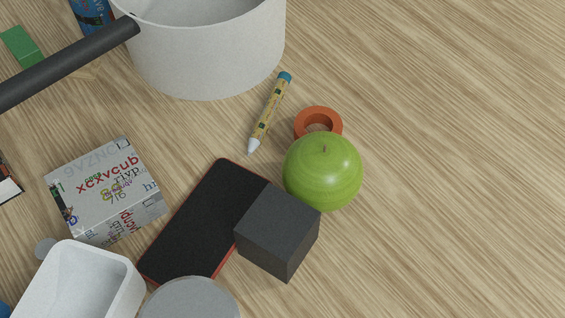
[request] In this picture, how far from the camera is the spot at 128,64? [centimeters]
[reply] 62.9
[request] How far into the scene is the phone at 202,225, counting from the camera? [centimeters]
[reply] 50.5
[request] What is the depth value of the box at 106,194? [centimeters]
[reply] 48.0
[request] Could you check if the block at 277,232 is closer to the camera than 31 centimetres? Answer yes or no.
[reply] no
